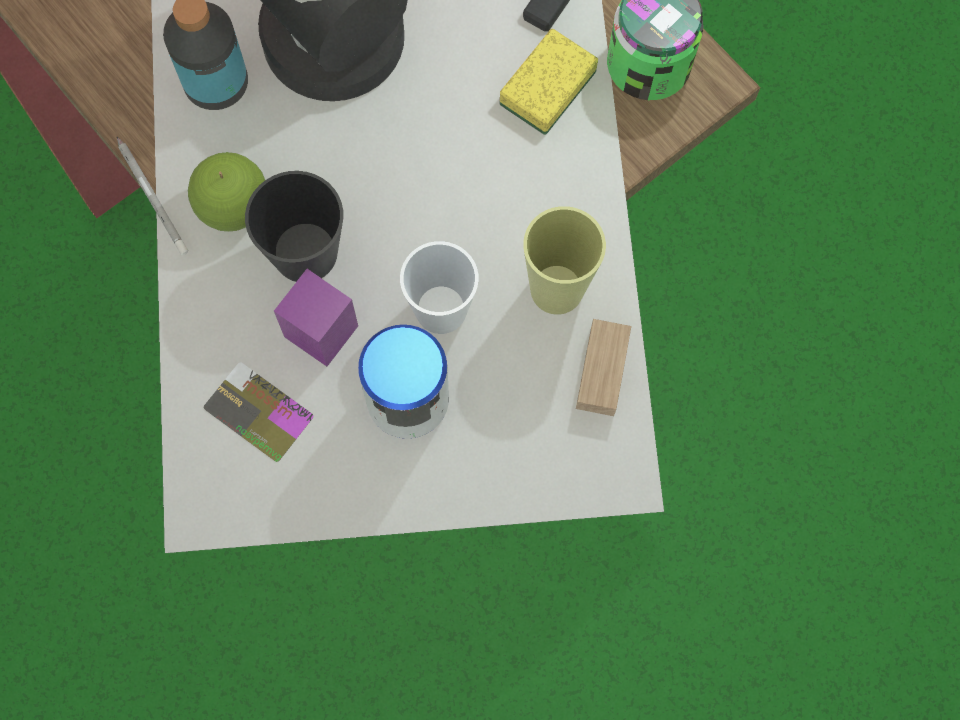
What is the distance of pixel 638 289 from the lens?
2.346 m

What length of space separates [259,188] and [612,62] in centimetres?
35.8

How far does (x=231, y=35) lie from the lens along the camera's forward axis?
131.6cm

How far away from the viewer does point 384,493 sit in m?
1.295

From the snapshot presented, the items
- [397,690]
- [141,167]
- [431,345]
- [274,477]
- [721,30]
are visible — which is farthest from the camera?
[721,30]

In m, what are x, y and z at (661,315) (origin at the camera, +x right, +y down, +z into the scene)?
(0.289, -0.071, 2.334)

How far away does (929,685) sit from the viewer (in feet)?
7.130

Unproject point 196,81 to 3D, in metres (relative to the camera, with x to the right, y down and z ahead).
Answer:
(-0.260, -0.255, 1.343)

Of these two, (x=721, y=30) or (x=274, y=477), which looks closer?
(x=274, y=477)

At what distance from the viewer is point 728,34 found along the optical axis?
8.123 ft

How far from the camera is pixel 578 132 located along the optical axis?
139.5 cm

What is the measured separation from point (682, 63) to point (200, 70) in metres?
0.438

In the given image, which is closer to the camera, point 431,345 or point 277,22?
point 431,345

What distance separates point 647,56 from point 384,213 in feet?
0.922

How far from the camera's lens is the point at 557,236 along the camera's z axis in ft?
4.251

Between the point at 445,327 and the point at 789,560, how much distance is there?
1.096m

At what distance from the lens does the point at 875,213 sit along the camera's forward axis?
7.827ft
